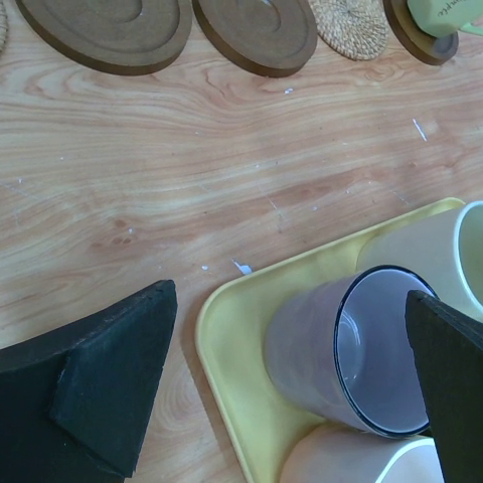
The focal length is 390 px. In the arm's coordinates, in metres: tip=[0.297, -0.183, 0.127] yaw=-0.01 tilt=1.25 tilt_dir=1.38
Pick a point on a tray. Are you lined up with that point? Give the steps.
Tray: at (266, 425)
Where the gripper would land if lowered vertically: (205, 323)
Offset right in the picture ≈ 0.048 m
Offset up in the picture ≈ -0.060 m
Picture right, in the arm's axes = (cos(yaw), sin(yaw)) = (cos(-0.01), sin(-0.01)) = (1.000, -0.010)
Picture up, in the arm's axes = (-sin(yaw), cos(yaw)) = (0.010, 1.000)
Move = offset right · picture right + offset up · picture up = 0.048 · (1.000, -0.010) + (-0.060) · (0.010, 1.000) = (0.047, -0.060) m
New position = tip + move = (0.297, -0.183) + (0.047, -0.060) = (0.344, -0.243) m
Distance to move = √(0.047² + (-0.060)²) = 0.076 m
Lined up (within 0.02 m)? 0.076 ≥ 0.02, so no
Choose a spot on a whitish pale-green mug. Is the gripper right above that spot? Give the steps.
Whitish pale-green mug: at (438, 17)
Where the gripper would land if lowered vertically: (205, 323)
Offset right in the picture ≈ 0.203 m
Offset up in the picture ≈ 0.328 m
Picture right, in the arm's axes = (cos(yaw), sin(yaw)) = (cos(-0.01), sin(-0.01)) = (1.000, -0.010)
Picture up, in the arm's axes = (-sin(yaw), cos(yaw)) = (0.010, 1.000)
Move = offset right · picture right + offset up · picture up = 0.203 · (1.000, -0.010) + 0.328 · (0.010, 1.000) = (0.206, 0.326) m
New position = tip + move = (0.297, -0.183) + (0.206, 0.326) = (0.503, 0.143) m
Distance to move = √(0.206² + 0.326²) = 0.386 m
Lined up (within 0.02 m)? 0.386 ≥ 0.02, so no
